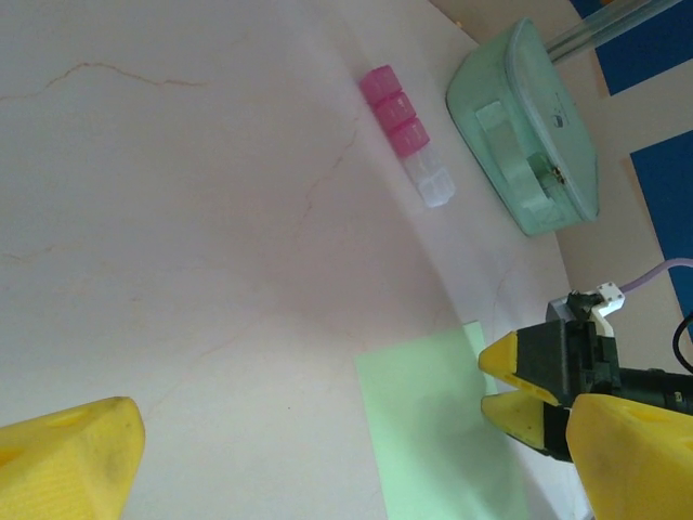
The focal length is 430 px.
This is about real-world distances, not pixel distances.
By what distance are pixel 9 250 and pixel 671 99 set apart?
85.6 centimetres

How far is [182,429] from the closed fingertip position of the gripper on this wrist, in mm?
151

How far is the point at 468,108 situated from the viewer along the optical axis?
1.709 feet

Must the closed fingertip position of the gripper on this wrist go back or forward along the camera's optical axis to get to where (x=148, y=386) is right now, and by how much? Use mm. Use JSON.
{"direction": "forward", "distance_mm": 110}

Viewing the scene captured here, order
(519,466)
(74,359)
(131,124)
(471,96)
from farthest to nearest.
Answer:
1. (471,96)
2. (519,466)
3. (131,124)
4. (74,359)

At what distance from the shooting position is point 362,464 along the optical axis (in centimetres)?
28.4

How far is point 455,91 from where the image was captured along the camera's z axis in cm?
53.0

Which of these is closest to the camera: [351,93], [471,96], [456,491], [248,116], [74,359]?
[74,359]

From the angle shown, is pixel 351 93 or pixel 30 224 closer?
pixel 30 224

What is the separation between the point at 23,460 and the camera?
66 millimetres

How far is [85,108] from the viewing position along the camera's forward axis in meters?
0.22

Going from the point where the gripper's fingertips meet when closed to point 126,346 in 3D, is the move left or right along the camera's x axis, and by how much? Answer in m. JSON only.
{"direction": "left", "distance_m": 0.107}

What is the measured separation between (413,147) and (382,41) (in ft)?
0.47

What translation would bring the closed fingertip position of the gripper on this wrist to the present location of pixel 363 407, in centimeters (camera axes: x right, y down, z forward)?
(1.0, 6.9, 20.4)

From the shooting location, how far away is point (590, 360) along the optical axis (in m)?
0.30

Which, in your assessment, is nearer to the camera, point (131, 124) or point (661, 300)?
point (131, 124)

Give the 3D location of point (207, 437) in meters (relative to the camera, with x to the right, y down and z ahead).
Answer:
(-0.072, 0.091, 0.217)

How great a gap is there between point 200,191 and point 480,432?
1.058 feet

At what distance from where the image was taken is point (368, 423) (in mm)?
298

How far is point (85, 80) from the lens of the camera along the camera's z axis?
22.1 centimetres

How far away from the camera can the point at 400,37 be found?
0.50 m

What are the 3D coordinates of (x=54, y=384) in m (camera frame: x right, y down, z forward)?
(-0.123, 0.053, 0.178)

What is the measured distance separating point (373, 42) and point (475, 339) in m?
0.33

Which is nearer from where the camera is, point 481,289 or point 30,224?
point 30,224

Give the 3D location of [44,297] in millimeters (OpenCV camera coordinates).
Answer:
(-131, 16, 183)

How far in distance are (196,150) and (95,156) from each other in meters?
0.06

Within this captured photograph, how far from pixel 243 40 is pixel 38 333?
0.24m
